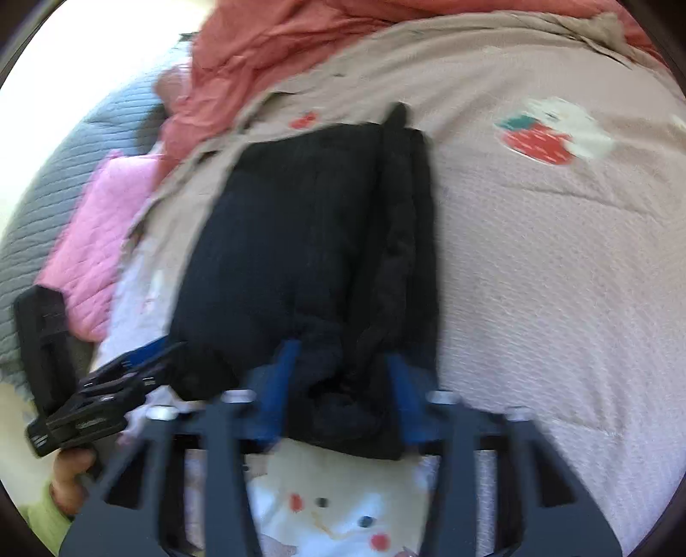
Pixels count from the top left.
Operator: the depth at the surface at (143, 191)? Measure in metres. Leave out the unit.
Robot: 0.622
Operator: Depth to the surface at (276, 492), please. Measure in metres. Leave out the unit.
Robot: 0.127
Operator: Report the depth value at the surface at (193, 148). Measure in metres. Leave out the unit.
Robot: 0.514
